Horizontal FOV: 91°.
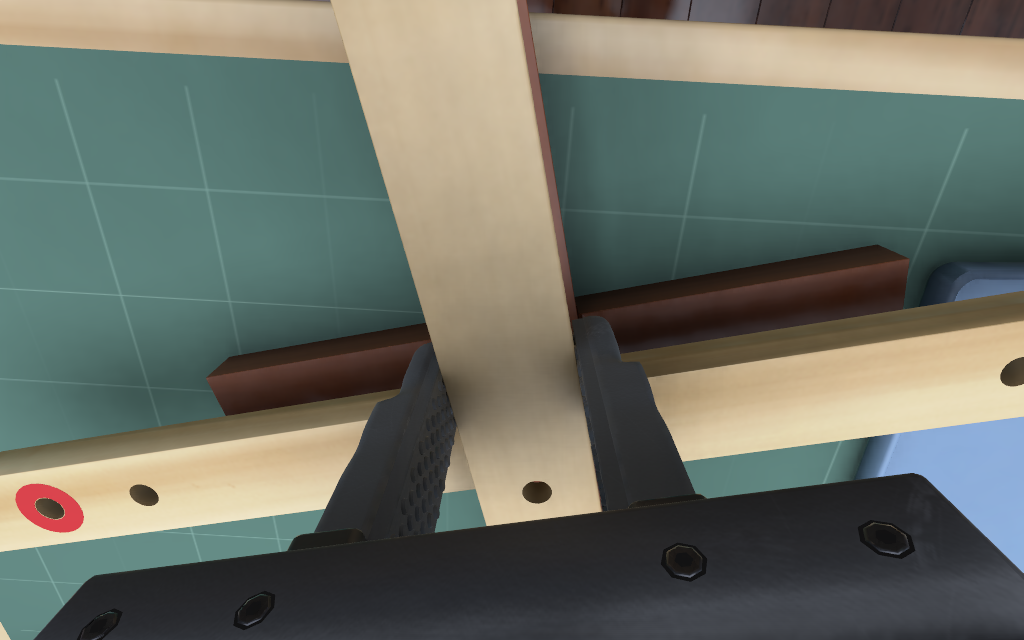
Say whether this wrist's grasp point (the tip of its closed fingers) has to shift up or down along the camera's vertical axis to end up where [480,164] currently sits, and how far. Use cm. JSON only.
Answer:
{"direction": "up", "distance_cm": 4.6}

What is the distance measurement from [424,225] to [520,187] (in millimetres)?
24

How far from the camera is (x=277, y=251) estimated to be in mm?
222

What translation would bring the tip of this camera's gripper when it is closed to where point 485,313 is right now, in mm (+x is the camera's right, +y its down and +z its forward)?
(-8, -13, -27)

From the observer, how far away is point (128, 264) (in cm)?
22.6

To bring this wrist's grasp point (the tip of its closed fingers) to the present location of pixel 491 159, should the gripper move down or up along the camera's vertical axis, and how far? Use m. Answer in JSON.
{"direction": "up", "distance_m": 0.047}

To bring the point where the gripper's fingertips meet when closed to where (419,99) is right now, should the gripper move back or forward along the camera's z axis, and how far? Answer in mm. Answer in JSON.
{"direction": "back", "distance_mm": 47}

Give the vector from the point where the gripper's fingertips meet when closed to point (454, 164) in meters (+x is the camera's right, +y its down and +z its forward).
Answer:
(-0.014, -0.046, -0.042)

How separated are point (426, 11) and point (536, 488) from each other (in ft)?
0.427

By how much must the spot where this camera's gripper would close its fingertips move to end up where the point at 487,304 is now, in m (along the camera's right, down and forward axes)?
(-0.007, -0.015, -0.028)

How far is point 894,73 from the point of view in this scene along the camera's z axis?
18.5 cm

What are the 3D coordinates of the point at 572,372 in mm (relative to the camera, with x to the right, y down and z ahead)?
(16, 14, 132)

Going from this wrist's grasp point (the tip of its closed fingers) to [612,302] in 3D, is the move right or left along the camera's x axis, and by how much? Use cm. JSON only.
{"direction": "right", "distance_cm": 4.2}

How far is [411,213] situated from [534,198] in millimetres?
29

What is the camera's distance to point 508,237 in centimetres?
11.7

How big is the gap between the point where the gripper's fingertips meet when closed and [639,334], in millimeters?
79

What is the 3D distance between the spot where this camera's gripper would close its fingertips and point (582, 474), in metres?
0.039

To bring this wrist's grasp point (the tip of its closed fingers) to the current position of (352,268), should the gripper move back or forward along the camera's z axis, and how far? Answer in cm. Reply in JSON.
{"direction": "forward", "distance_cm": 7.2}

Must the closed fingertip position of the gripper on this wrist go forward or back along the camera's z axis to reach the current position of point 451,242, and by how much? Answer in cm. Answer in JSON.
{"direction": "back", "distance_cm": 3.4}

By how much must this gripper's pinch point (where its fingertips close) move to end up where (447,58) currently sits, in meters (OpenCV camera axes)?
(-0.014, -0.065, -0.050)
